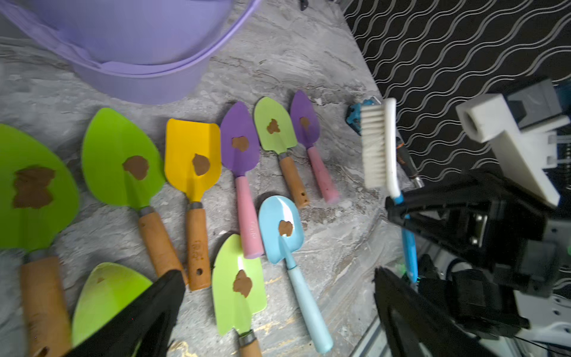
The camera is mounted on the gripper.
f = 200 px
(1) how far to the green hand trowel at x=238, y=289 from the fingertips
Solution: 18.9 centimetres
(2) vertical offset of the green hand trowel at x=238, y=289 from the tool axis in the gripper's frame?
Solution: down: 15.2 centimetres
